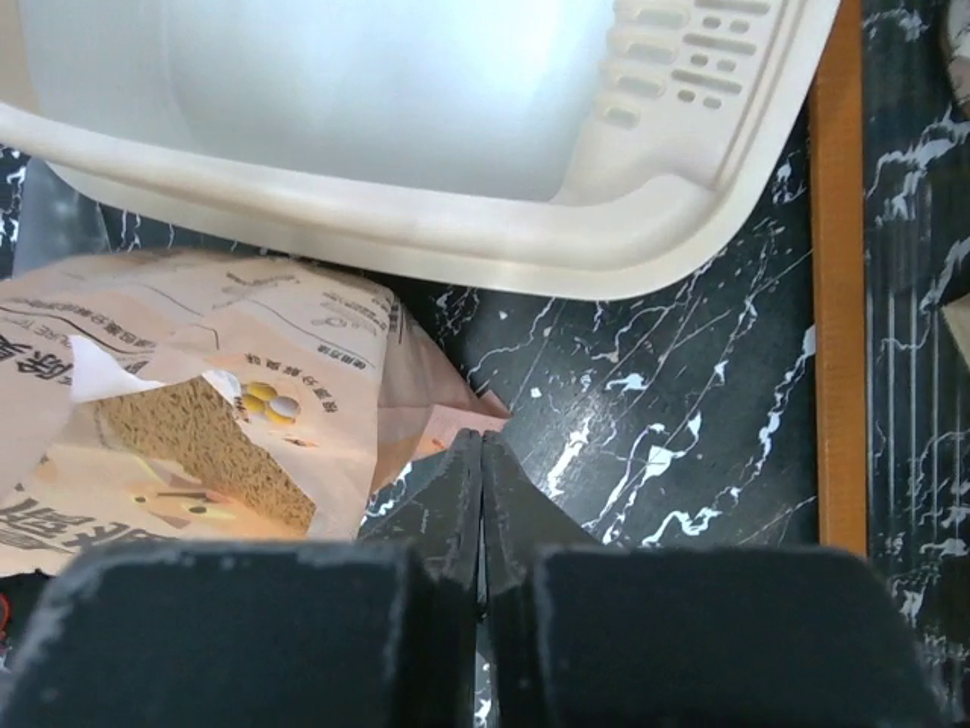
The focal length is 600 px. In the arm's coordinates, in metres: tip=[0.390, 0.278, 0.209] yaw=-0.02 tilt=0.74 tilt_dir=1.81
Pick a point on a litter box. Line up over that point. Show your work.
Litter box: at (556, 147)
Where the gripper would land: (566, 351)
Gap right in the picture ≈ -0.005 m
Gap up in the picture ≈ 0.110 m
Picture right, in the arm's axes = (cos(yaw), sin(yaw)) = (cos(-0.02), sin(-0.02)) = (1.000, -0.020)
Picture up, in the arm's axes = (-sin(yaw), cos(yaw)) = (0.020, 1.000)
Move = gap right × picture right + gap up × picture up = -0.005 × (1.000, -0.020) + 0.110 × (0.020, 1.000) = (-0.003, 0.110) m
New position = tip + move = (0.390, 0.278) + (-0.003, 0.110) = (0.387, 0.388) m
Distance to move = √((-0.003)² + 0.110²) = 0.110 m
Lined up before the move (within 0.02 m)? 0.110 ≥ 0.02, so no
